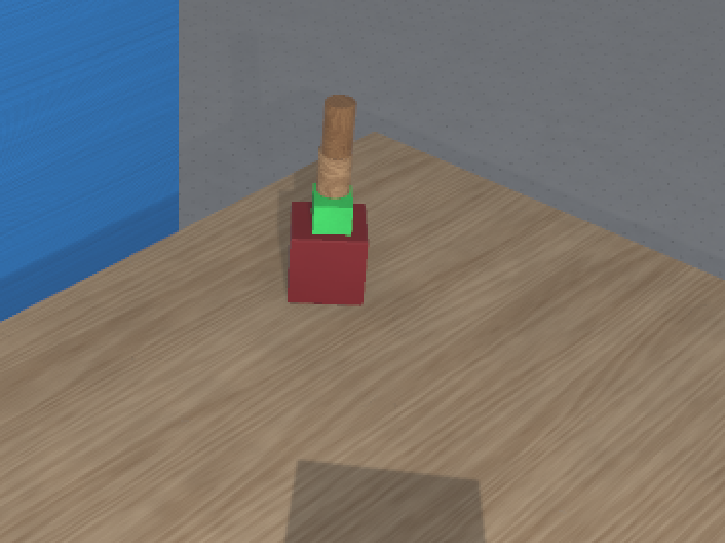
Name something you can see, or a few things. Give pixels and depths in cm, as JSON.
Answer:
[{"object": "cylinder", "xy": [333, 177], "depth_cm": 91.7}]

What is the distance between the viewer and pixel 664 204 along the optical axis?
2.492m

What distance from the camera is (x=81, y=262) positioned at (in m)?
1.330

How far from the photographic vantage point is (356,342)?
91.8 cm

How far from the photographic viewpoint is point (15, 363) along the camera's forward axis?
868 mm
